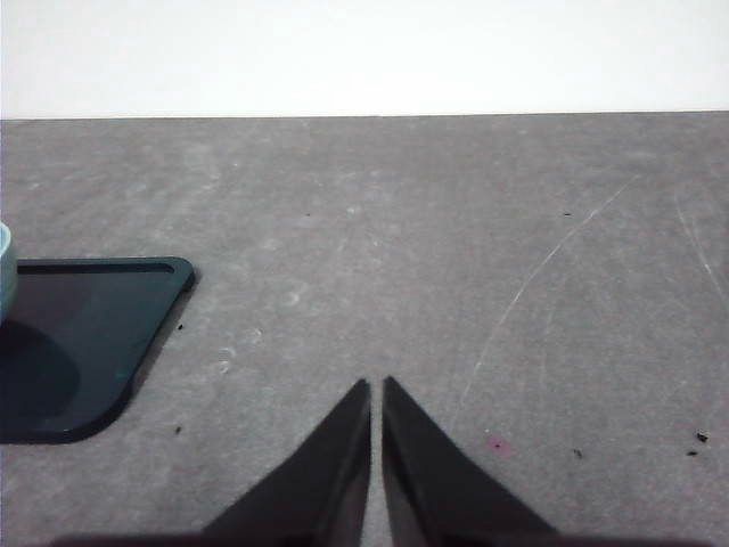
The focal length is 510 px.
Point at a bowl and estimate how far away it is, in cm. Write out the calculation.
Position in the image: (8, 261)
Edges: (8, 228), (8, 312)
Size in pixels = 312 − 228 = 84 px
Physical size ≈ 5.0 cm
Depth = focal length × physical size / size in pixels = 510 × 5.0 / 84 = 30.4 cm
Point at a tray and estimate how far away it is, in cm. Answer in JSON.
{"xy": [82, 325], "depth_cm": 32.7}
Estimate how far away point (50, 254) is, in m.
0.41
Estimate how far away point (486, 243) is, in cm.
40.1
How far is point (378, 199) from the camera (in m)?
0.47
